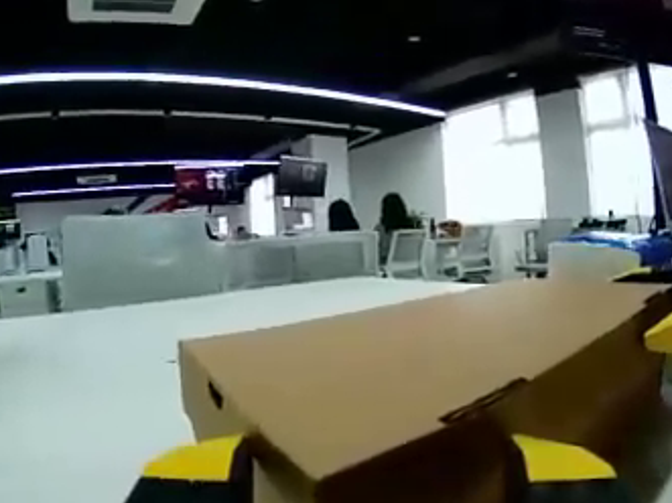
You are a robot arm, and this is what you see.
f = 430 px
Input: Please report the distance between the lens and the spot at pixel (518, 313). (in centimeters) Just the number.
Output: 21.3
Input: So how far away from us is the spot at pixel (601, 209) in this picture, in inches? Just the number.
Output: 161.0
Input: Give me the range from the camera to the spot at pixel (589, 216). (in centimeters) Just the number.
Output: 423.3
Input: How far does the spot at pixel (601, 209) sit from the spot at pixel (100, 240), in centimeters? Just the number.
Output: 472.3
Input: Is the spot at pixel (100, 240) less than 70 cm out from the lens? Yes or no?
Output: no
